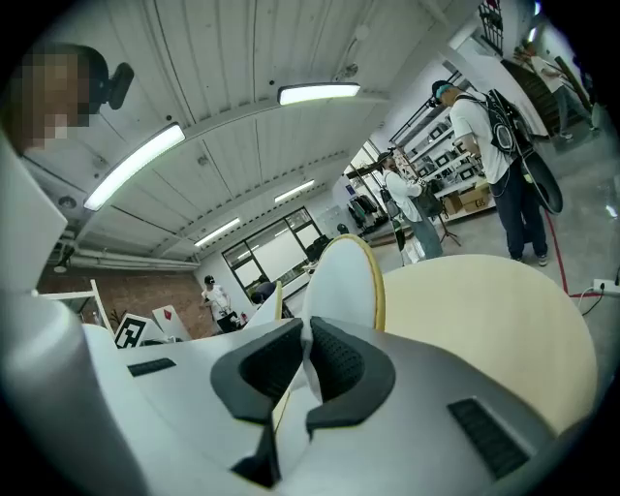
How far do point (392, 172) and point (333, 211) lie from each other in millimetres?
3688

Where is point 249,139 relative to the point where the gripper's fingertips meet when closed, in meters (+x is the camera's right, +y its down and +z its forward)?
(-0.862, -1.643, 1.719)

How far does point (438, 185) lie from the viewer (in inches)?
84.38

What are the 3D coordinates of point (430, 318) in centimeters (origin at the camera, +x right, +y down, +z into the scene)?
(35.6, 21.2, 32.5)

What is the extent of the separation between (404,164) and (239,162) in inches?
119.93

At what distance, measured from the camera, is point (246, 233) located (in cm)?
479.1

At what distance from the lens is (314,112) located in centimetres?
195.2

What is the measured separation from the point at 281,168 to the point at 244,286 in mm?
3766

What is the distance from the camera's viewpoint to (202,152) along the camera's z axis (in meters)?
1.520

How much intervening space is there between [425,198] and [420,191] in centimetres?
30.9

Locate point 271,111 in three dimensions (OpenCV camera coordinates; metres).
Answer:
(-0.427, -1.588, 1.360)

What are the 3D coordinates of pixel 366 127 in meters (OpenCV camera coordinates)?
(1.466, -2.935, 2.920)

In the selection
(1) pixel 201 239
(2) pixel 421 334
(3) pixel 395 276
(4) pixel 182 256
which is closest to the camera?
(2) pixel 421 334

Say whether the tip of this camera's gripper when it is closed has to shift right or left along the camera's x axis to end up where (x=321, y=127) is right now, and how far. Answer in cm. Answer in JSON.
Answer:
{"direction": "right", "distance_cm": 27.0}

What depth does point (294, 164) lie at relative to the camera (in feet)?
10.557

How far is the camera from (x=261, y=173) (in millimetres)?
2837

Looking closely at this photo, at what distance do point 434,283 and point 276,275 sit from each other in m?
4.741

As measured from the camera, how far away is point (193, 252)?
4.019 meters

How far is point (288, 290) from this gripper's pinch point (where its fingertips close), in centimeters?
500.4

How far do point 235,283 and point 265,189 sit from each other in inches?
126.25

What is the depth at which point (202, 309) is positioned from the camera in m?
3.546

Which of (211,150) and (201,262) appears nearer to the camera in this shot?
(211,150)

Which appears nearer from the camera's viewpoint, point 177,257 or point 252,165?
point 252,165

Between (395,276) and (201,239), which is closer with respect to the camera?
(395,276)

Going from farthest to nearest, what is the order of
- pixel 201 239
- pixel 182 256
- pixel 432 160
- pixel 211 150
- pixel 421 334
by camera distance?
1. pixel 182 256
2. pixel 201 239
3. pixel 432 160
4. pixel 211 150
5. pixel 421 334

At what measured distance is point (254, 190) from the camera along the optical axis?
3.164 meters

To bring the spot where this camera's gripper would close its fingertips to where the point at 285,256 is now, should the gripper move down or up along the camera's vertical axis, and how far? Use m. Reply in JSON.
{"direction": "down", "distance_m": 0.323}
